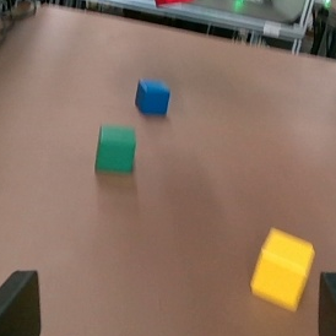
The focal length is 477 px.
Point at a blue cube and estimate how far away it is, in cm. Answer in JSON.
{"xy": [152, 97], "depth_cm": 89.1}
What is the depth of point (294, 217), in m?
0.665
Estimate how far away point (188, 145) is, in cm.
80.7
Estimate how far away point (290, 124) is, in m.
1.019
